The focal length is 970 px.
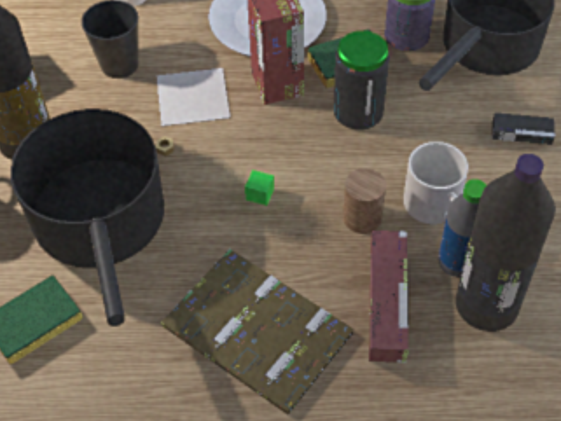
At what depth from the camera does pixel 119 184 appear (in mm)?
1451

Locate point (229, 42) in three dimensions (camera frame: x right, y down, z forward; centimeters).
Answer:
(-8.4, -27.8, 160.4)

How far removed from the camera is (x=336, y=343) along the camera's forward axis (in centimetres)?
128.4

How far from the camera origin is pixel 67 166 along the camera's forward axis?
1.466m

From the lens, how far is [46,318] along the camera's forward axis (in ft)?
4.262

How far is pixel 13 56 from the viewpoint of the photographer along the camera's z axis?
132.1 centimetres

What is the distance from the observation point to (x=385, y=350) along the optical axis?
125.1 centimetres

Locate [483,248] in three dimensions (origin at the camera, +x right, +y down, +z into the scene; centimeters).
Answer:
(24.5, 4.6, 116.8)

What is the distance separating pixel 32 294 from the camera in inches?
52.01

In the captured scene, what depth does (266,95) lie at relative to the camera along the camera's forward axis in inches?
59.93

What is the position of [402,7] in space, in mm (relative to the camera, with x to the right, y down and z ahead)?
(194, -321, 1524)

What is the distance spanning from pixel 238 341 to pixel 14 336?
293 millimetres

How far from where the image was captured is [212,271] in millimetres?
1352
